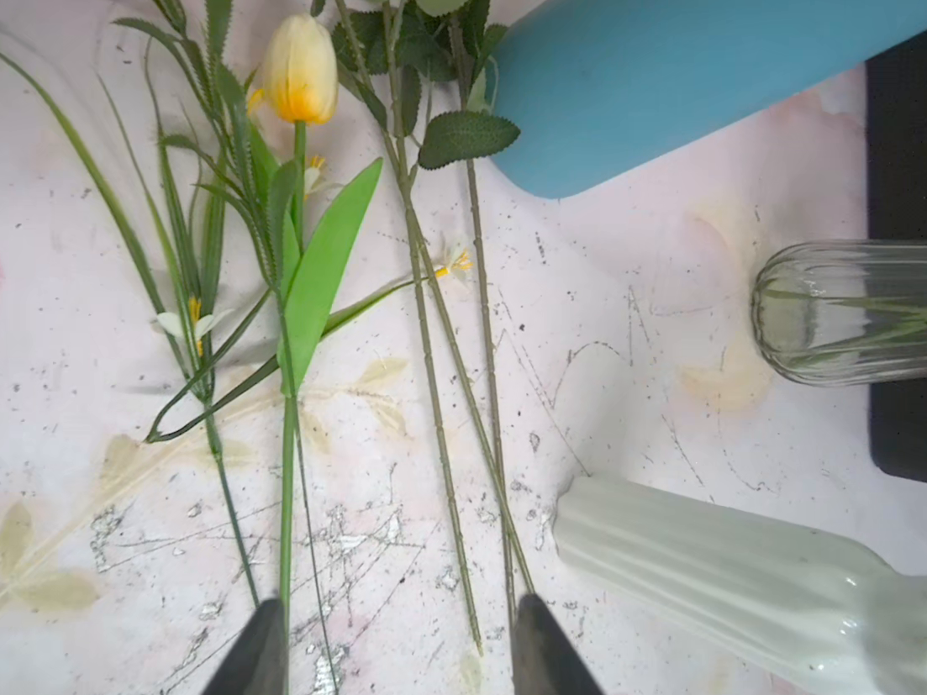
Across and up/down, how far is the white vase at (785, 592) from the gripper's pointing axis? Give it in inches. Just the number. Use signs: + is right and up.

(+5.9, -4.1)

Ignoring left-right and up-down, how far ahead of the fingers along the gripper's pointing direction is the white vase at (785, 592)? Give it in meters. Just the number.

0.088

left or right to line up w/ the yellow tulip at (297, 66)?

left

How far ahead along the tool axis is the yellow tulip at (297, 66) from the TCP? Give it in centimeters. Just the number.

20.2

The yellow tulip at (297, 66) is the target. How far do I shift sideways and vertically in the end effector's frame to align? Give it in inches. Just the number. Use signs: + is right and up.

(-1.8, +2.6)

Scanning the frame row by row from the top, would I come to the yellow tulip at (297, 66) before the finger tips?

yes

